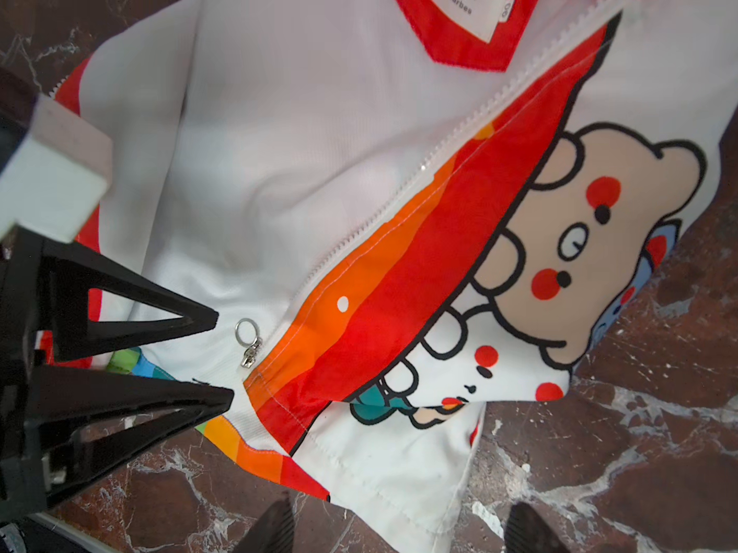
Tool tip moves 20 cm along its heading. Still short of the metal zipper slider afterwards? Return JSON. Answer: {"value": false}
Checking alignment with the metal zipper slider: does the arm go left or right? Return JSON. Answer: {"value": "left"}
